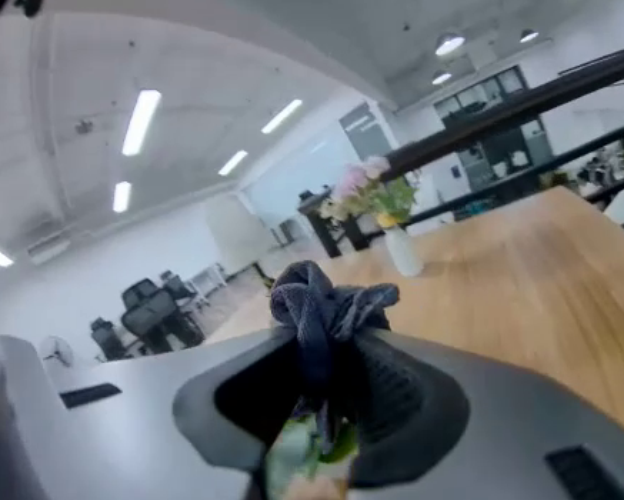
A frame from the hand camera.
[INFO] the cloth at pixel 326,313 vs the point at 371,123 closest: The cloth at pixel 326,313.
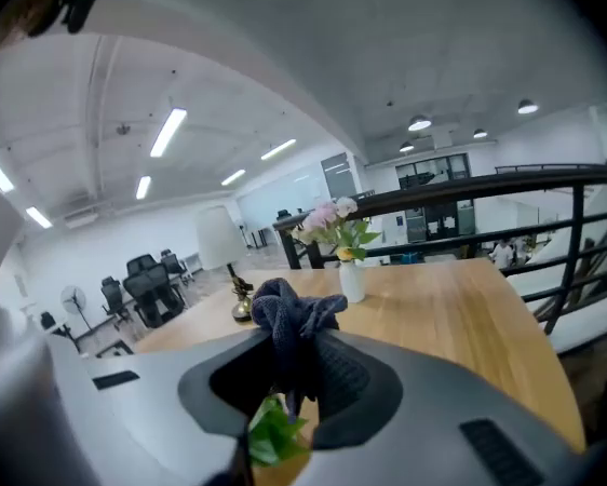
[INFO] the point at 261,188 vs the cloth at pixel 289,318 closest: The cloth at pixel 289,318.
